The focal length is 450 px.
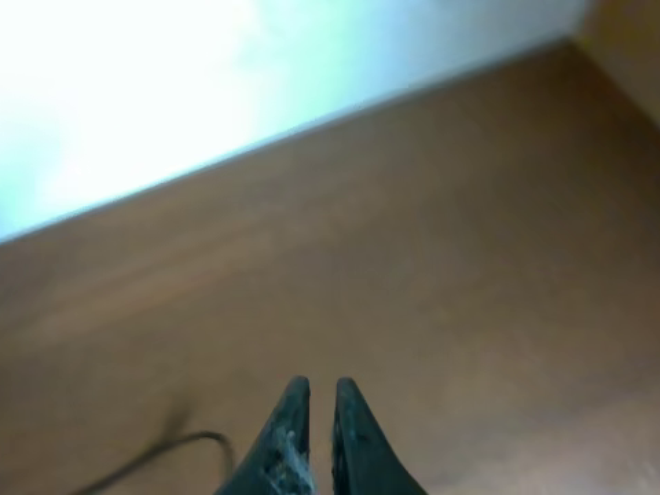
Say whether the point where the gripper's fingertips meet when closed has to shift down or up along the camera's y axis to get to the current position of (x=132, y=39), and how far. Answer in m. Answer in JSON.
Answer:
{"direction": "up", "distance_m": 0.217}

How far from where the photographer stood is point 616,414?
418 mm

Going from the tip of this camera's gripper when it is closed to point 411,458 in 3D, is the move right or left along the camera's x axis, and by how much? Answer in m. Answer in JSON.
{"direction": "right", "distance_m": 0.077}

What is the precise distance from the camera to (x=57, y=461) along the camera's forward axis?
1.350ft

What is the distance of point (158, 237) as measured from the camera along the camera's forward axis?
1.684ft

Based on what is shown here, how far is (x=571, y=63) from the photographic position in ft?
1.999

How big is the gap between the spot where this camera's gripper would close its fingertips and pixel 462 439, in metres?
0.370

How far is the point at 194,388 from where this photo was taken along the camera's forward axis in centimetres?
43.8

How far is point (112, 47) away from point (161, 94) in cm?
6.8

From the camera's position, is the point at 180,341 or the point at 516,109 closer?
the point at 180,341

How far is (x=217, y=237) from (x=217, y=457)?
23.1cm

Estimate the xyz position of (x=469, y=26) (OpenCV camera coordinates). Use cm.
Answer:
(16.9, -26.8, 54.3)

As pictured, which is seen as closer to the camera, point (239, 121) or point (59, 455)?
point (59, 455)

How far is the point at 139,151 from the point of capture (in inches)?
19.51

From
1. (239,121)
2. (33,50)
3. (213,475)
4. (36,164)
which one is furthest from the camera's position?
(239,121)

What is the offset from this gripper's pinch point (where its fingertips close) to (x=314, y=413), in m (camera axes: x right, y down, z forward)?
(-0.012, 0.123, 0.331)

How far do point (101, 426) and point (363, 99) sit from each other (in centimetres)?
47.7

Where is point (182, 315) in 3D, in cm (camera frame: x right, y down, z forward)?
(-15.8, 7.2, 47.1)

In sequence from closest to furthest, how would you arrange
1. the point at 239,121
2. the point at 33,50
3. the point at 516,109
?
the point at 33,50 → the point at 239,121 → the point at 516,109

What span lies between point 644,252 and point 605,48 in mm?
289

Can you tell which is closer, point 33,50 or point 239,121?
point 33,50

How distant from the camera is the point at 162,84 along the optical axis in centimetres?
43.4

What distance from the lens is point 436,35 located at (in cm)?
53.4

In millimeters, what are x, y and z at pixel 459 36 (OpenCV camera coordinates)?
(160, -261, 553)

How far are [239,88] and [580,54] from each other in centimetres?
47.3

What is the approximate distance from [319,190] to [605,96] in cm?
39.4

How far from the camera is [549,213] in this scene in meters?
0.512
